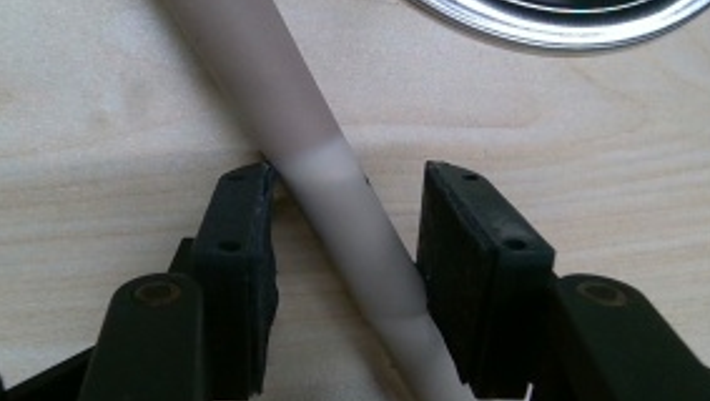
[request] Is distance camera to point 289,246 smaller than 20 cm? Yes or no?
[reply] yes
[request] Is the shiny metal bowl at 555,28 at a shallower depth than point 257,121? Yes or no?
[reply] no
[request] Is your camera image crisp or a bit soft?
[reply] A bit soft and grainy.
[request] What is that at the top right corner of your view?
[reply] It's a shiny, round metallic object with a curved rim, only partly in view.
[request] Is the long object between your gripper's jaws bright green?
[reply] No, the long object between the jaws is a pale greyish-white.
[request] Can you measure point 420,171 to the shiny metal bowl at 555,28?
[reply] 4.9 cm
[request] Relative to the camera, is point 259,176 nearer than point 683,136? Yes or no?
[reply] yes
